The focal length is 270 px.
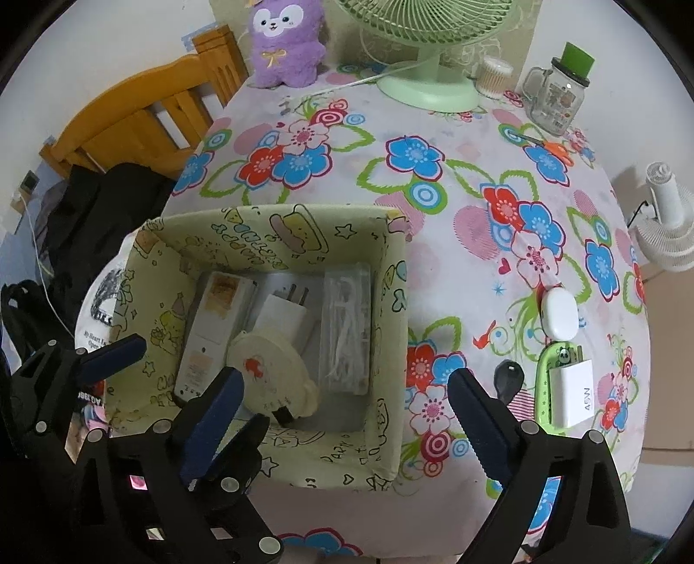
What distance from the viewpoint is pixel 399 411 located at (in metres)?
0.117

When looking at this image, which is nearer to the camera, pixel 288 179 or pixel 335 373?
pixel 335 373

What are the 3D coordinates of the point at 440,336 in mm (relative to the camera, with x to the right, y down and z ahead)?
(83, 34, 220)

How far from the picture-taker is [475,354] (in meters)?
0.212

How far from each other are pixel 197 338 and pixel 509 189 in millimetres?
374

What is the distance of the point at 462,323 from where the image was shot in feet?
0.726

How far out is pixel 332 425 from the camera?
198 mm

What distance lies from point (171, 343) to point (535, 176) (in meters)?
0.467

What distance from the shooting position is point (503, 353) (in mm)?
209

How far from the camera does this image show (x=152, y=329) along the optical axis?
0.573ft

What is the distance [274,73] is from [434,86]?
266 mm

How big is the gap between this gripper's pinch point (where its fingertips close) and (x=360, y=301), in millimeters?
66

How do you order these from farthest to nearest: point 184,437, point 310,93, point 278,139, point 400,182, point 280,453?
point 310,93 > point 278,139 > point 400,182 > point 280,453 > point 184,437

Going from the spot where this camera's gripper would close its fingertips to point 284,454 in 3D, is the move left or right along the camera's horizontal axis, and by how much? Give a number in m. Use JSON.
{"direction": "left", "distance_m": 0.034}

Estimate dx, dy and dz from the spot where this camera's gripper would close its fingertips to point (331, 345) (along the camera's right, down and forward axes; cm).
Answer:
(-1.1, -0.3, 5.2)

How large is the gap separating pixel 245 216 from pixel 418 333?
0.541 feet

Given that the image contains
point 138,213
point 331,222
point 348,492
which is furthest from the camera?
point 138,213

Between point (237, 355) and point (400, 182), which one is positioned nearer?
point (237, 355)

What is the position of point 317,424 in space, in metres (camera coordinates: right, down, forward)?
(-0.022, 0.103, 0.199)

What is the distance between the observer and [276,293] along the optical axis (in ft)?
0.771

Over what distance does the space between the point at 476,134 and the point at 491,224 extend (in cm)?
16.2

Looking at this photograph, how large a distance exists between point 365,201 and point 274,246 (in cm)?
12.3

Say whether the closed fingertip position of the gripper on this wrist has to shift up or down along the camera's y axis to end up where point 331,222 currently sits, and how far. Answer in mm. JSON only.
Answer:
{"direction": "up", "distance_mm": 82}

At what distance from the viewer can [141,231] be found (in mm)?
160

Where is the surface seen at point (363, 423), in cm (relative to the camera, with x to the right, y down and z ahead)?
(1.5, 10.1, 19.7)

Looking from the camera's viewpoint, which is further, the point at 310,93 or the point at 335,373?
the point at 310,93

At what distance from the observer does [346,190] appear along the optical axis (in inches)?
10.67
